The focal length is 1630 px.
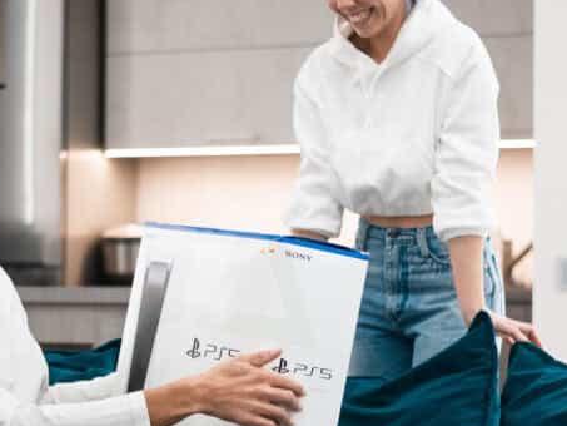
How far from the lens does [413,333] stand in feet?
9.70

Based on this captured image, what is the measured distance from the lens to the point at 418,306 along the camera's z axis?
9.62 ft

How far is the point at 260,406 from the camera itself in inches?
91.7

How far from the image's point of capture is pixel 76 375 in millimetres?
3026

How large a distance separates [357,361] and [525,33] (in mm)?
3567

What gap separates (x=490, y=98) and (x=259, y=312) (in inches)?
29.5

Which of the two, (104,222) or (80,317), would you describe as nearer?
(80,317)

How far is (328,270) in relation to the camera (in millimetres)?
2413

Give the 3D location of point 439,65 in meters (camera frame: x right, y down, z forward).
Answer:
(0.28, -0.26, 2.93)

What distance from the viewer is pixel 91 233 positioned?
7.12 metres

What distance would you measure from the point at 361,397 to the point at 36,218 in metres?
4.33

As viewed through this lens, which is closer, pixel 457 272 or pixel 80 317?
pixel 457 272

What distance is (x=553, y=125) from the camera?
14.5 ft

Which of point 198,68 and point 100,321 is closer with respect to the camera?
point 100,321

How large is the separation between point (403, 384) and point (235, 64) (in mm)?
4228

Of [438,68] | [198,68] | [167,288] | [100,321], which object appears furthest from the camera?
[198,68]

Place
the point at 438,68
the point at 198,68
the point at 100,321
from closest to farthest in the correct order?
the point at 438,68 → the point at 100,321 → the point at 198,68

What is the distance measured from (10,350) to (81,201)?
4519 millimetres

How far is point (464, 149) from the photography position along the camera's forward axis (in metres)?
2.87

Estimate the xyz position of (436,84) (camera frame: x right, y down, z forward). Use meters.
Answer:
(0.27, -0.23, 2.93)

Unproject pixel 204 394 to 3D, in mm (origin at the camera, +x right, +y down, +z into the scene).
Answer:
(-112, 257, 2299)

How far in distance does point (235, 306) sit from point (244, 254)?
0.08 metres

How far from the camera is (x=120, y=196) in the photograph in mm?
7341
